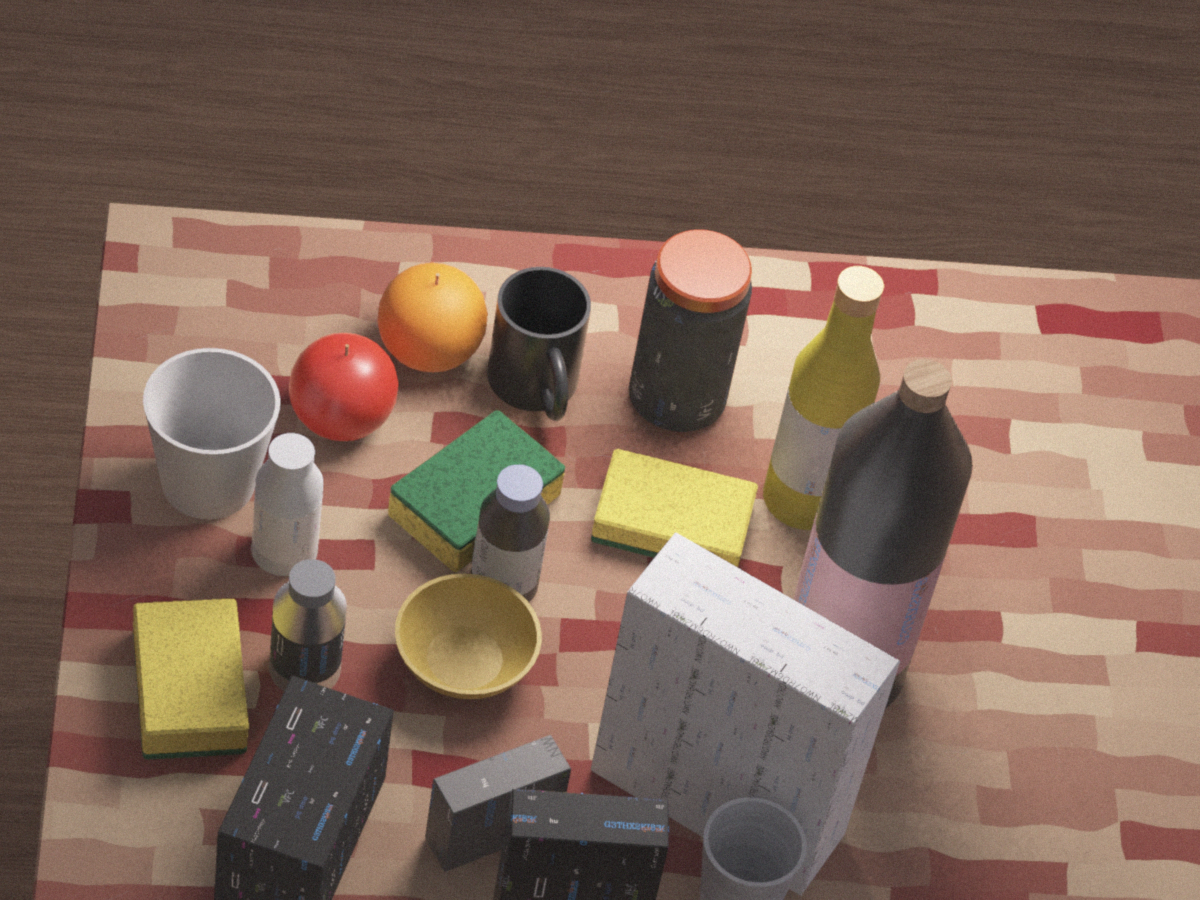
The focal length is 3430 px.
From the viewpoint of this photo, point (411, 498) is 2.36m away.
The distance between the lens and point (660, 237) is 3.43m.
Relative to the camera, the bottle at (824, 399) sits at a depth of 2.31m.
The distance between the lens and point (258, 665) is 2.30m.
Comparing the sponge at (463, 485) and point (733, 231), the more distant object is point (733, 231).
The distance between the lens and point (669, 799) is 2.25m.
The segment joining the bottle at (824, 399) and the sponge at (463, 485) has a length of 0.26m.
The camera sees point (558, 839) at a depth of 2.04m.
